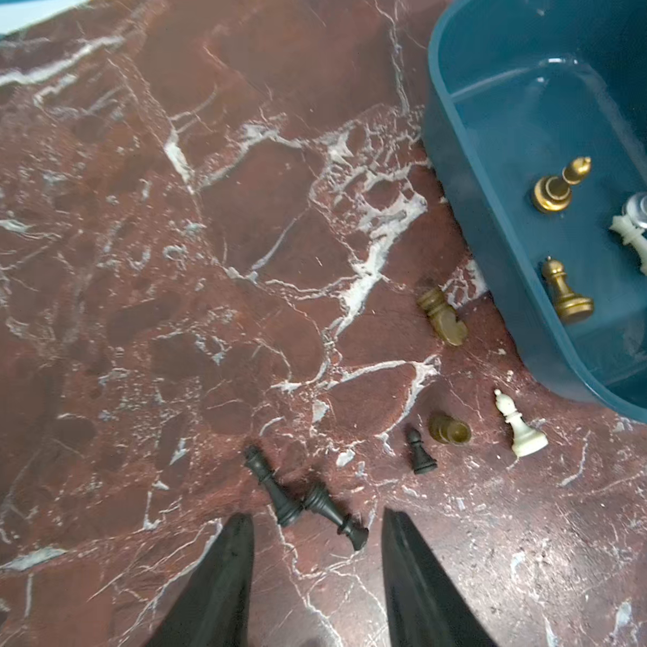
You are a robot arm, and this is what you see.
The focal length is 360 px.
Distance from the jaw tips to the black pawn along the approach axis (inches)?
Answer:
4.0
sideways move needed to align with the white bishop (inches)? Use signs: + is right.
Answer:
4.9
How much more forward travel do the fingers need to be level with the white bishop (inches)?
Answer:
4.2
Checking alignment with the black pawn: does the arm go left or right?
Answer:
right
